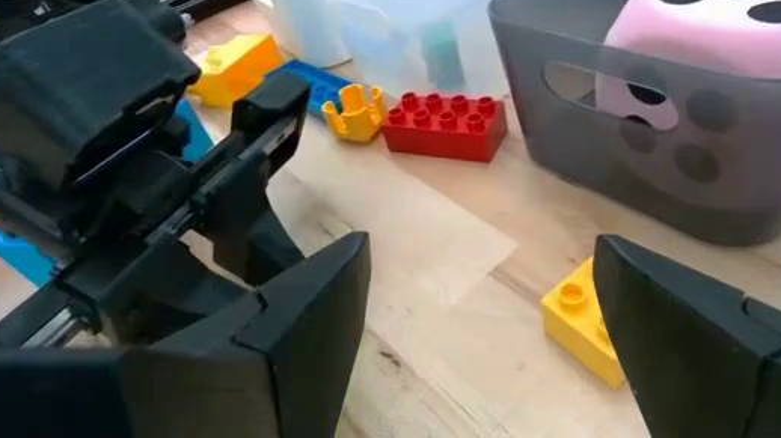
Operator: Where is the yellow block seen at (241, 60) relative to my fingertips, in my own frame, in millimeters? Answer in a sentence.
Robot: For the jaws to reach the yellow block seen at (241, 60), they need to travel 161 mm to the left, 1 mm up and 284 mm forward.
Operator: Does the TCP fall short of the red block seen at (439, 127) after 80 mm along its heading?
Robot: Yes.
Operator: How far forward, along the gripper's axis, is the pink die seen at (763, 14) from the tips of the jaws, in millimeters? Answer in a sentence.
Robot: Moving straight along its axis, the tool tip reaches the level of the pink die seen at (763, 14) after 72 mm.
Operator: Give the lateral move that would center the gripper on the red block seen at (439, 127). Report lengths in millimeters. Answer in a sentence.
Robot: The left-right offset of the red block seen at (439, 127) with respect to the end effector is 10 mm to the left.
Operator: is the pink die seen at (763, 14) on the gripper's right side
Robot: Yes.
